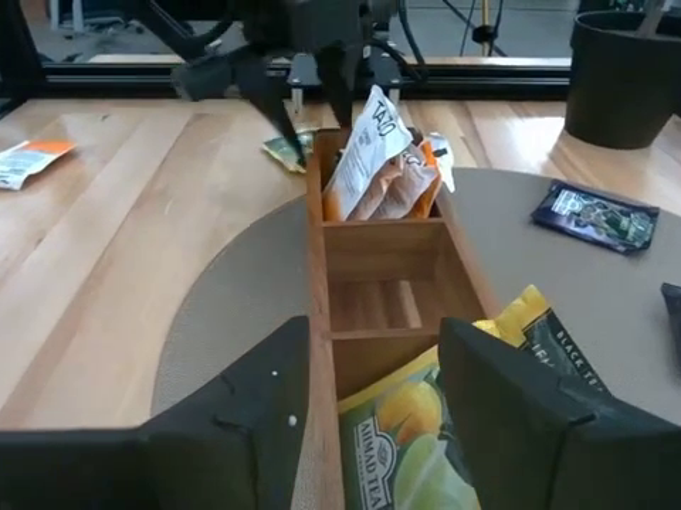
[INFO] distance from camera to the wooden tray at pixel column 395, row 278: 26.2 cm
[INFO] the wooden tray lateral position vs fingertips: right 2.2 cm
